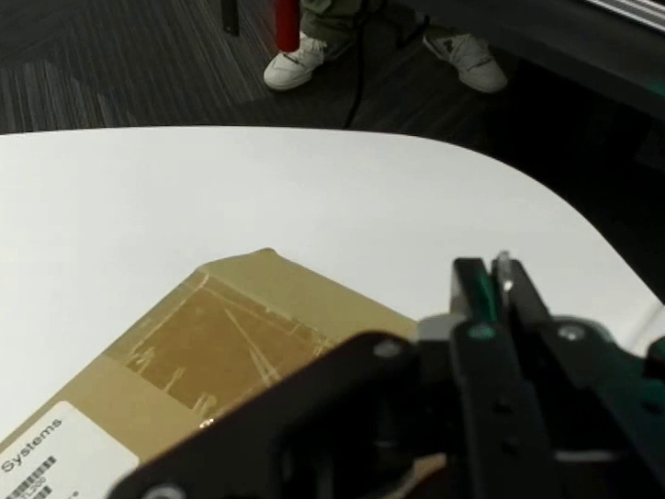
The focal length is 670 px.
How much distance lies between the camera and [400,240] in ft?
1.334

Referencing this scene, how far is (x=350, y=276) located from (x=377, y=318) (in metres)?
0.089

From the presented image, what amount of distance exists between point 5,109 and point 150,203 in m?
1.540

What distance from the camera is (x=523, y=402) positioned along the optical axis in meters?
0.098

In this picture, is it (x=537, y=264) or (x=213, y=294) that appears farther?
(x=537, y=264)

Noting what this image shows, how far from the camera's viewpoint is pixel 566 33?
0.384 m

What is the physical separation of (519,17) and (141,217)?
0.838 ft

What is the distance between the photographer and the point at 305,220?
1.361 feet

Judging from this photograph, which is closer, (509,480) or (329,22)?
(509,480)

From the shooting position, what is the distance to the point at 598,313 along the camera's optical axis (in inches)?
14.68

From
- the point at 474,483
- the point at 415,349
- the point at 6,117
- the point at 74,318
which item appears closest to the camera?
the point at 474,483

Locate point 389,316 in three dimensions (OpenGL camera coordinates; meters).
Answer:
(0.026, -0.030, -0.303)

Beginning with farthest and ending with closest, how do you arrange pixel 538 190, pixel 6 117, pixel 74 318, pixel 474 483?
pixel 6 117
pixel 538 190
pixel 74 318
pixel 474 483

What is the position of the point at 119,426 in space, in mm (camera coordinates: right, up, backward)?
(-82, -69, -268)

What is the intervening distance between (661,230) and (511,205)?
3.888ft

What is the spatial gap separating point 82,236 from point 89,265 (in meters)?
0.022

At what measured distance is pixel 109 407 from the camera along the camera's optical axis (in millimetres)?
275

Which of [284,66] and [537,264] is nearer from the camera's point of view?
[537,264]

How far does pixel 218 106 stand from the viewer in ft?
5.799

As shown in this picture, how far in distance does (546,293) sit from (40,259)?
0.288 meters

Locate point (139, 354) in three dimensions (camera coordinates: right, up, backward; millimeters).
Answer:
(-82, -45, -293)

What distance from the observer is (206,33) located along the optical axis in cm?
197.0

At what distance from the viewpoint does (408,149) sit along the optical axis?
0.456 m
